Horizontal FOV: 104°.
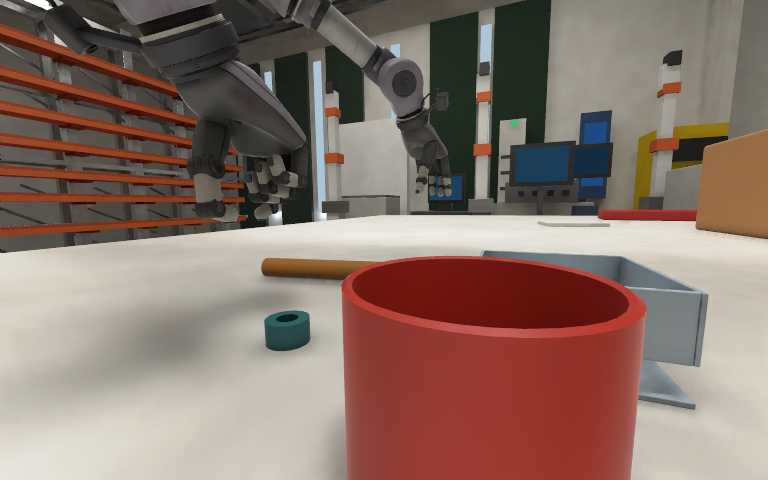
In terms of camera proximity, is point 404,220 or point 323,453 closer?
point 323,453

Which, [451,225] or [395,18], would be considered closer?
[451,225]

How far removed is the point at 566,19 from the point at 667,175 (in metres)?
2.923

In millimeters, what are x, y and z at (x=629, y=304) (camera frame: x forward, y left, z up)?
(83, -67, -18)

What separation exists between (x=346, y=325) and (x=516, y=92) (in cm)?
544.0

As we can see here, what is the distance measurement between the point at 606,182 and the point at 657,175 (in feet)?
3.524

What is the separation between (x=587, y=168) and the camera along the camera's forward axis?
11.029ft

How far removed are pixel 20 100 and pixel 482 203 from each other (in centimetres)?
768.2

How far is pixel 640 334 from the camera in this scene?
7.4 centimetres

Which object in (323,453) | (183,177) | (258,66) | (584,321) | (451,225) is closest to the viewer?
(584,321)

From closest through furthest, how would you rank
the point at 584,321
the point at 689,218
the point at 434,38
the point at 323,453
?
1. the point at 584,321
2. the point at 323,453
3. the point at 689,218
4. the point at 434,38

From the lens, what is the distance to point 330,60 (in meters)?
5.661

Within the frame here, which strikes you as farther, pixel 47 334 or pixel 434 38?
pixel 434 38

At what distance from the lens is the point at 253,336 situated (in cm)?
26.3

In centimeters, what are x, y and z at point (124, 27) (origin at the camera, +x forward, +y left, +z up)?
(591.3, 508.2, 416.2)

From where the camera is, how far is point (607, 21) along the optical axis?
13.781 ft

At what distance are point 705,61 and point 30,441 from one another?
6.186 meters

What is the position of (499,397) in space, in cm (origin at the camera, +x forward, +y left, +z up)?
(6.5, -2.5, -3.4)

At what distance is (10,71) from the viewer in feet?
9.409

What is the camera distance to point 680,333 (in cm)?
16.2

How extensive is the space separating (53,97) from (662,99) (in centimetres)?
677.1

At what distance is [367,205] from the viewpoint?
421.4 centimetres

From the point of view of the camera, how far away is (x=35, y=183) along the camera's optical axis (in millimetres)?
5287
